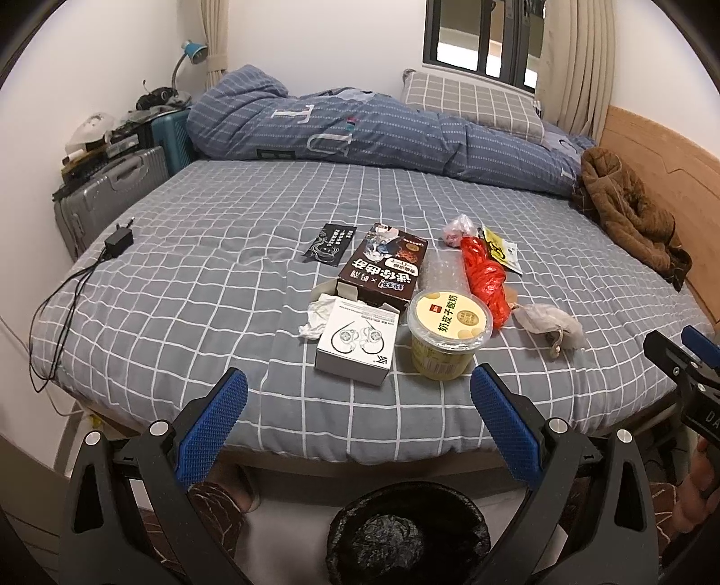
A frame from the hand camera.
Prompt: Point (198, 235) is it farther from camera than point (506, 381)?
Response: yep

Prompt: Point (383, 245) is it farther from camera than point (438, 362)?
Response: yep

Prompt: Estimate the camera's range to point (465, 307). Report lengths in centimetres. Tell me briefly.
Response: The camera is separated from point (465, 307) by 27.1 cm.

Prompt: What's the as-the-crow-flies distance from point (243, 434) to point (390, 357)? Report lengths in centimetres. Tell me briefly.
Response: The estimated distance from point (390, 357) to point (243, 434) is 17.9 cm.

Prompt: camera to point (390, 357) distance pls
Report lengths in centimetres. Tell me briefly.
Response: In this image, the depth of point (390, 357) is roughly 25.7 cm.

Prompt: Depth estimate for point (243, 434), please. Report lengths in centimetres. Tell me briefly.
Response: The z-distance from the camera to point (243, 434) is 25.4 cm.

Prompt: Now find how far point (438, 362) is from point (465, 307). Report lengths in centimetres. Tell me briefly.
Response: Between point (465, 307) and point (438, 362), the distance is 6.4 cm.

